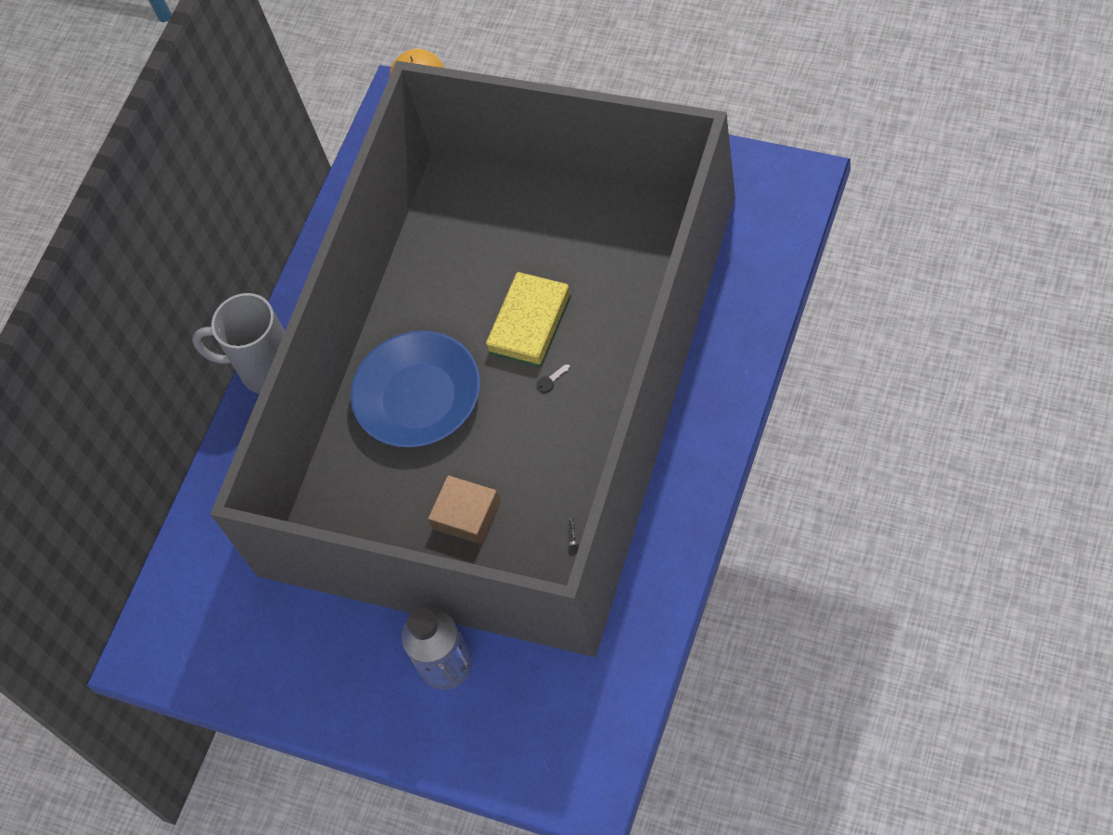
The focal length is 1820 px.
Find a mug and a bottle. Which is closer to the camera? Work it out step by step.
Mug: pixel (241, 330), depth ≈ 214.4 cm
Bottle: pixel (436, 648), depth ≈ 186.9 cm
Depths: 186.9 < 214.4
Answer: bottle
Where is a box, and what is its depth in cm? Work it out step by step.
Position in the image: (464, 509)
Edges: (436, 500), (491, 518)
Apparent size = √((491 − 436)² + (518 − 500)²) = 58 px
Real size ≈ 6.7 cm
Distance from the camera = focal length × real size / apparent size = 1820 × 6.7 / 58 = 210.2 cm
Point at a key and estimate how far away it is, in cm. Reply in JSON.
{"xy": [551, 379], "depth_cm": 210.2}
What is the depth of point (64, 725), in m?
2.32
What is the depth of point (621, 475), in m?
1.89
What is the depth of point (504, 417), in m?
2.09
